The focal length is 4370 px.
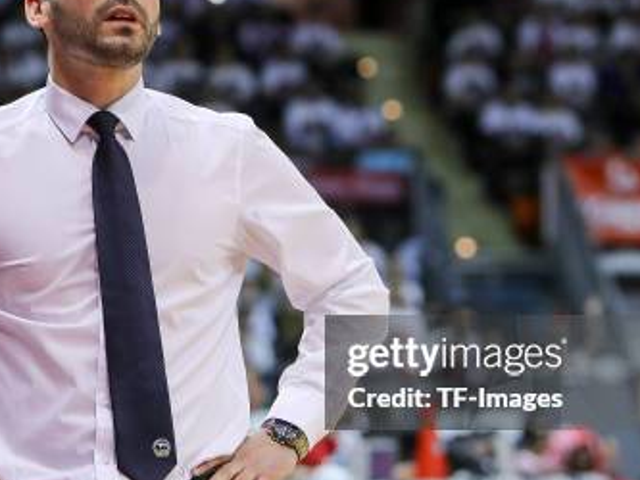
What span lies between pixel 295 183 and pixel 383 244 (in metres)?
30.8

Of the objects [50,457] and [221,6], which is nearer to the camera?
[50,457]

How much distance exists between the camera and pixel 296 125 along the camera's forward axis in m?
42.8

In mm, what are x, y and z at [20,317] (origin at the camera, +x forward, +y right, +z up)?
(8543, -587, -153)

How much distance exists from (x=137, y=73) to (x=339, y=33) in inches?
1802

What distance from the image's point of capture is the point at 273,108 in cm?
4378

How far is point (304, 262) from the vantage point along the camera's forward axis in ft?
29.7

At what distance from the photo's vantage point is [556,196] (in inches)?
1668

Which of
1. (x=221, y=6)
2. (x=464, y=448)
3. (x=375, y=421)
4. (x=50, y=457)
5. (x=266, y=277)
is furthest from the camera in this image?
(x=221, y=6)

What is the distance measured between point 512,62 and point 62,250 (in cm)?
3961

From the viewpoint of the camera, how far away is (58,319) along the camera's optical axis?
852cm

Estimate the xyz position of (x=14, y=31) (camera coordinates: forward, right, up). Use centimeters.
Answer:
(4344, -304, 208)

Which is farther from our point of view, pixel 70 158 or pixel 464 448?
pixel 464 448

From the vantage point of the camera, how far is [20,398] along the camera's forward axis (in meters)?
8.49

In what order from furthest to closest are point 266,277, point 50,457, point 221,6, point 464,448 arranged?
point 221,6
point 266,277
point 464,448
point 50,457

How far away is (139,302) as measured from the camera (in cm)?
845

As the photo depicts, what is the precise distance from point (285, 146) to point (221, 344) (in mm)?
31782

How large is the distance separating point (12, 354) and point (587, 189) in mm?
33732

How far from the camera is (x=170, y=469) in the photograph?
838 cm

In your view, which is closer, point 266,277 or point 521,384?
point 521,384

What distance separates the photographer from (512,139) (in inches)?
1765

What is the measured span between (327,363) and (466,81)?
127ft

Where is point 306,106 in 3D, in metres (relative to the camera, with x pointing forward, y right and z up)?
(43.48, -0.13, 1.33)
